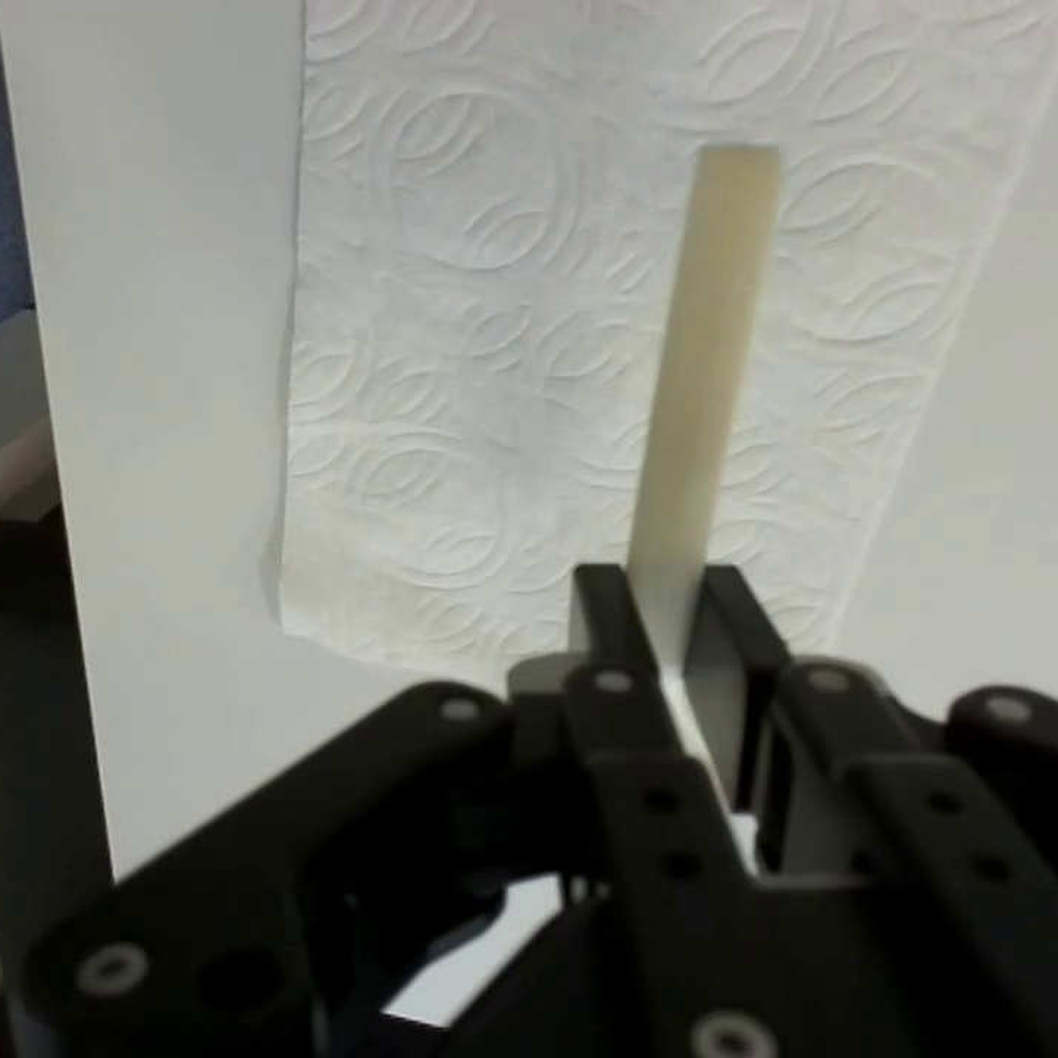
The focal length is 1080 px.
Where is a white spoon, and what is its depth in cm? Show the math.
Location: (709, 381)
Endpoints: (653, 399), (736, 414)
Span in pixels = √((736 - 653)² + (414 - 399)²) = 84 px
Real span ≈ 1.2 cm
Distance from the camera = focal length · real span / span in pixels = 1080 · 1.2 / 84 = 15.4 cm
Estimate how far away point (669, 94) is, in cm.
26.1
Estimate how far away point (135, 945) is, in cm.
8.6
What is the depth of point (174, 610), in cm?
39.0
